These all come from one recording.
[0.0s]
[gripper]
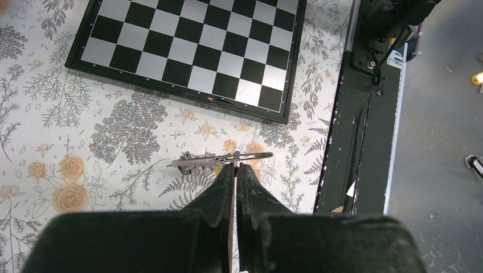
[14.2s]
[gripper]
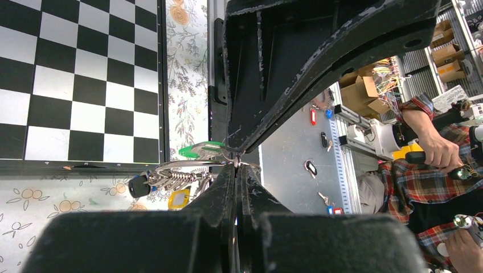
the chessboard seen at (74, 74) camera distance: 29 centimetres
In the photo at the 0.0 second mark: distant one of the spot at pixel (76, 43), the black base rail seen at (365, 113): the black base rail seen at (365, 113)
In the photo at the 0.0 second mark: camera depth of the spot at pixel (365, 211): 40 centimetres
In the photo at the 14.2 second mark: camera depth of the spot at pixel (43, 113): 26 centimetres
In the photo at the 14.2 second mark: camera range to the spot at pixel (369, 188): 91 centimetres
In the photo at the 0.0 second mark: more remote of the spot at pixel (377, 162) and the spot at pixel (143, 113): the spot at pixel (377, 162)
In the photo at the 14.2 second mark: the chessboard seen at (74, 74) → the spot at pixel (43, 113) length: 6 centimetres
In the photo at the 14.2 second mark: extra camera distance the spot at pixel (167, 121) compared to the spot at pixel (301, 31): 24 centimetres
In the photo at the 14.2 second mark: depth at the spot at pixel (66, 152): 27 centimetres
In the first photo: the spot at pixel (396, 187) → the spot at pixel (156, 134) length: 41 centimetres
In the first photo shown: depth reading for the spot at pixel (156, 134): 35 centimetres
